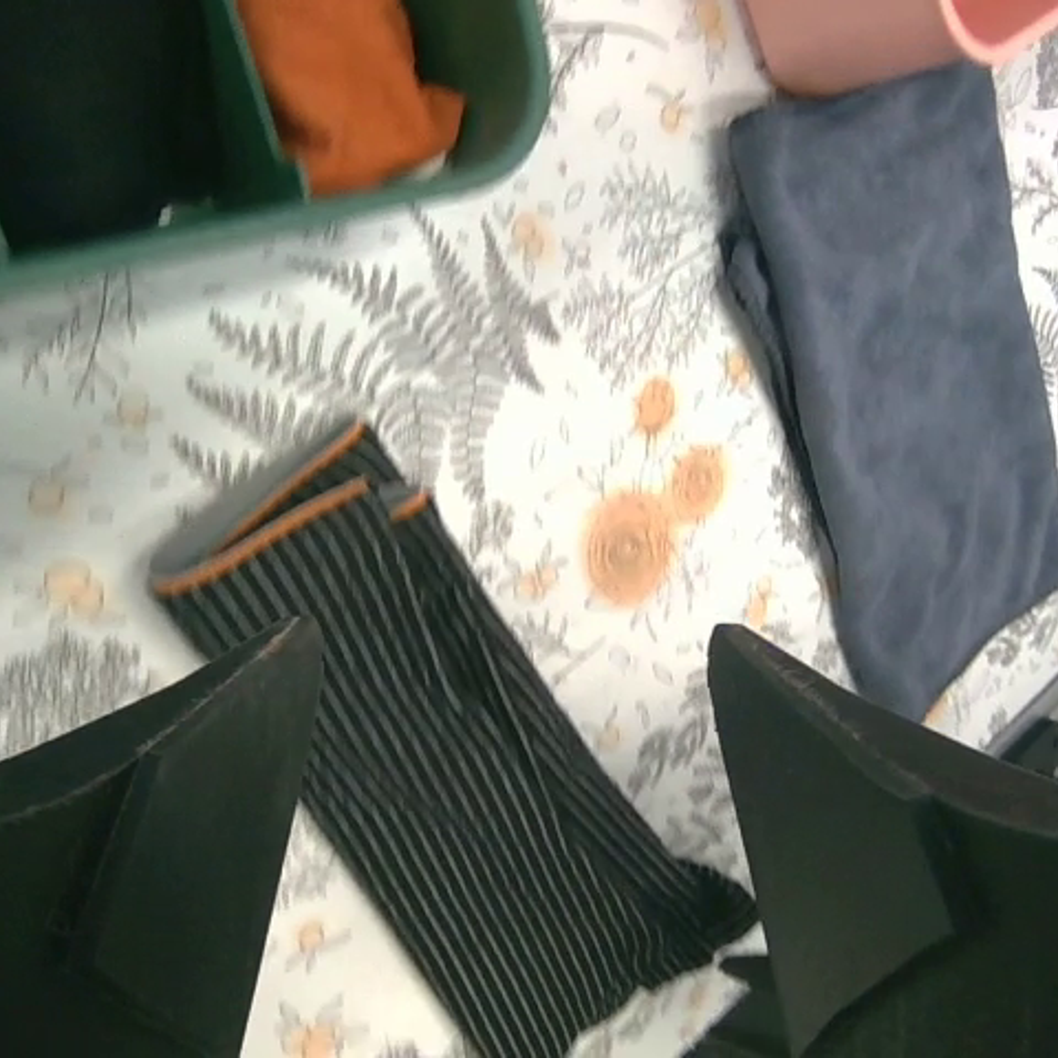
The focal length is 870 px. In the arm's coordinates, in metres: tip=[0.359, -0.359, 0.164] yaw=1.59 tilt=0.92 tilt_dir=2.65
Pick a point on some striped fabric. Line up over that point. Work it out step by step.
Striped fabric: pixel (521, 880)
Where the gripper would land: (288, 557)
Gap right in the picture ~ 0.086 m
Gap up in the picture ~ -0.127 m
Picture right, in the arm's axes = (cos(yaw), sin(yaw)) = (cos(1.59), sin(1.59)) = (-0.019, 1.000)
Picture up, in the arm's axes = (-sin(yaw), cos(yaw)) = (-1.000, -0.019)
Move = gap right * picture right + gap up * picture up = 0.086 * (-0.019, 1.000) + (-0.127) * (-1.000, -0.019) = (0.125, 0.088) m
New position = tip + move = (0.359, -0.359) + (0.125, 0.088) = (0.484, -0.271) m
Length of the move = sqrt(0.125**2 + 0.088**2) = 0.153 m
Lined up before moving (within 0.02 m)? 0.153 >= 0.02, so no
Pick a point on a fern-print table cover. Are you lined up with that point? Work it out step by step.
Fern-print table cover: pixel (534, 340)
Where the gripper would land: (288, 557)
Gap right in the picture ~ 0.092 m
Gap up in the picture ~ 0.069 m
Picture right, in the arm's axes = (cos(yaw), sin(yaw)) = (cos(1.59), sin(1.59)) = (-0.019, 1.000)
Picture up, in the arm's axes = (-sin(yaw), cos(yaw)) = (-1.000, -0.019)
Move = gap right * picture right + gap up * picture up = 0.092 * (-0.019, 1.000) + 0.069 * (-1.000, -0.019) = (-0.071, 0.091) m
New position = tip + move = (0.359, -0.359) + (-0.071, 0.091) = (0.288, -0.268) m
Length of the move = sqrt((-0.071)**2 + 0.091**2) = 0.115 m
Lined up (within 0.02 m)? 0.115 >= 0.02, so no
